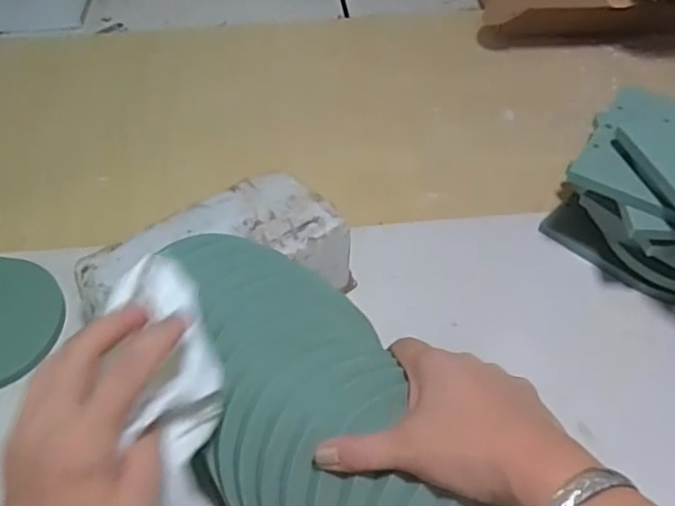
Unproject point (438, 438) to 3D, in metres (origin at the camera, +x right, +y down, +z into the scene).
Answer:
(0.053, 0.098, 0.331)

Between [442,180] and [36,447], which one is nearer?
[36,447]

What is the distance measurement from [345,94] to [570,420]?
0.478 m

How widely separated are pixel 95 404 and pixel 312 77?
60.2 centimetres

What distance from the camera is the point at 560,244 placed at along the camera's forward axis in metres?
0.636

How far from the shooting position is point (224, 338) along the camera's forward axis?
404 millimetres

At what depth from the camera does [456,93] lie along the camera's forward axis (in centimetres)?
82.1

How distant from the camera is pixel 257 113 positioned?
76.3cm

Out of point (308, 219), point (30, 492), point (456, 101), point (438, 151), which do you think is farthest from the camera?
point (456, 101)

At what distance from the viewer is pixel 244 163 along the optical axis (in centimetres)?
73.7

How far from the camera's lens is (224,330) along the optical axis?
0.407 metres

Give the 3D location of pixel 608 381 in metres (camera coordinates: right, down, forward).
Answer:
(0.231, 0.110, 0.547)

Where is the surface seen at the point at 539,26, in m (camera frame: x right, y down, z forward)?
(0.289, -0.326, 0.900)

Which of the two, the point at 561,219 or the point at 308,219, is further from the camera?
the point at 561,219

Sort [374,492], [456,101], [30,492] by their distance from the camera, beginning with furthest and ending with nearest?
[456,101], [374,492], [30,492]

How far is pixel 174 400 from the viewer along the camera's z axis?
0.326 meters

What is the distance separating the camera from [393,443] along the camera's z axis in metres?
0.340

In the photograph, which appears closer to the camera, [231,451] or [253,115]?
[231,451]

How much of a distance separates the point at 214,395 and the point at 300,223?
0.664 ft

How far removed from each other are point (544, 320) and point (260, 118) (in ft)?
1.341

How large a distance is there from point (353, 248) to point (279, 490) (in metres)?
0.302

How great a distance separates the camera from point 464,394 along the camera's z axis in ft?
1.160

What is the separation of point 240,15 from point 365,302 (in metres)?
0.604
